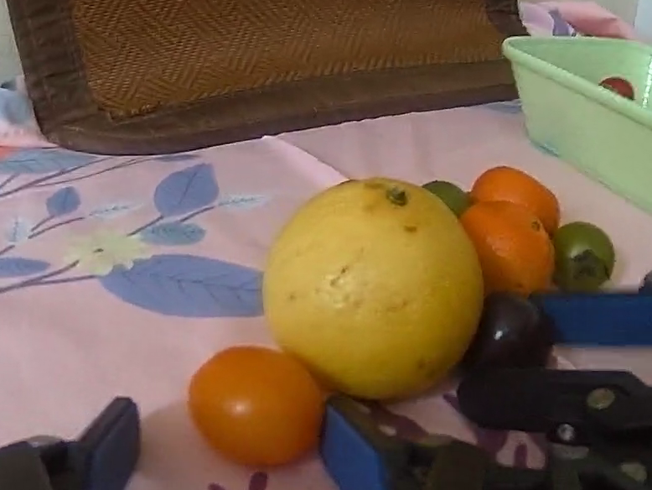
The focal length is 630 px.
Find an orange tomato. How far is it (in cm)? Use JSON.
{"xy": [257, 405], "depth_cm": 14.9}
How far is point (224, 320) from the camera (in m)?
0.208
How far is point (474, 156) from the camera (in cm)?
31.5
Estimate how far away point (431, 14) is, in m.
0.437
